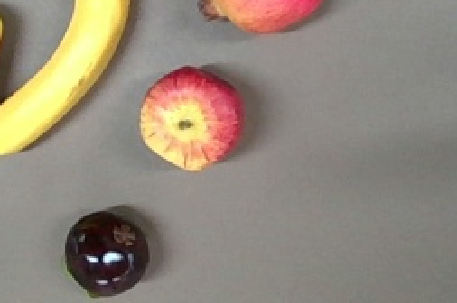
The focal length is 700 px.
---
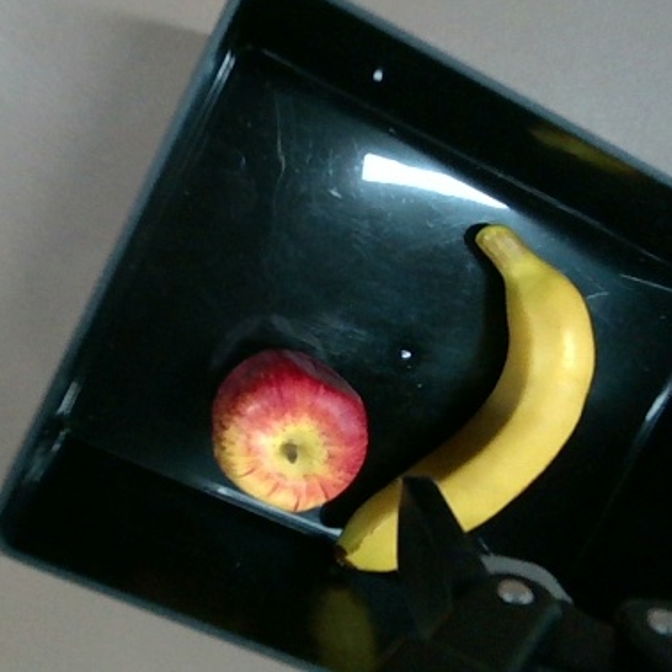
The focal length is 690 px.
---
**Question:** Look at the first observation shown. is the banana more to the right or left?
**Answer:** left

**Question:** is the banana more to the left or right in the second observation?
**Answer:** right

